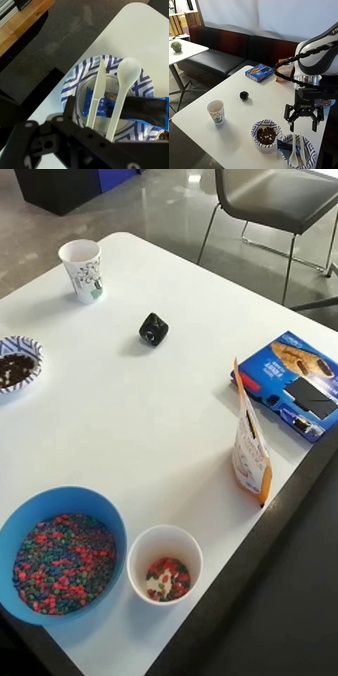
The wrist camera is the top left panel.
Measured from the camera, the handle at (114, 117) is 24.8 centimeters away.
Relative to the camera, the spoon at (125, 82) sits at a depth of 26.9 centimeters.
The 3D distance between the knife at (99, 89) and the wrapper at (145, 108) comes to 7.1 centimeters.
